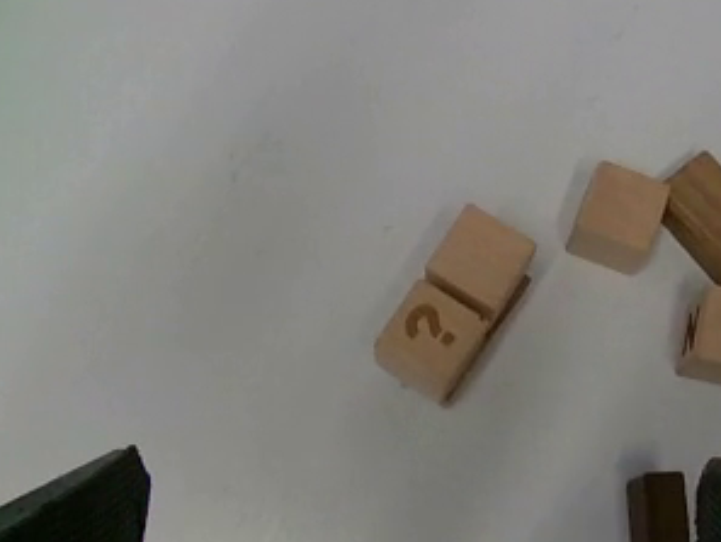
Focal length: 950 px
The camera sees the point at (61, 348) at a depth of 378 millimetres.
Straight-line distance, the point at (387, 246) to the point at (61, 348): 133 millimetres.
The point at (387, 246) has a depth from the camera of 386 millimetres.
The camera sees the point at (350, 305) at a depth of 379 millimetres.
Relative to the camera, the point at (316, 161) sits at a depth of 399 millimetres.
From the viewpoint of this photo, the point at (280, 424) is 365 millimetres away.
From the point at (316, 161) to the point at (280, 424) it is 109 millimetres.
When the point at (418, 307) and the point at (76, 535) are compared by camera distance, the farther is the point at (418, 307).
